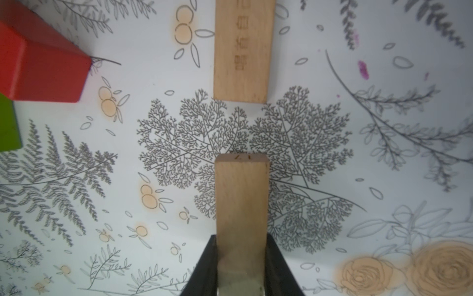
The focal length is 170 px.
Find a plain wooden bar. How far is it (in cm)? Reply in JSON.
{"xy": [242, 171], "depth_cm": 7.7}
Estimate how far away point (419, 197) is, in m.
0.086
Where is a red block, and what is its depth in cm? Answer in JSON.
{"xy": [45, 67], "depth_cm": 8.0}
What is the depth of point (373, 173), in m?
0.087
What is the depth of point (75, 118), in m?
0.107
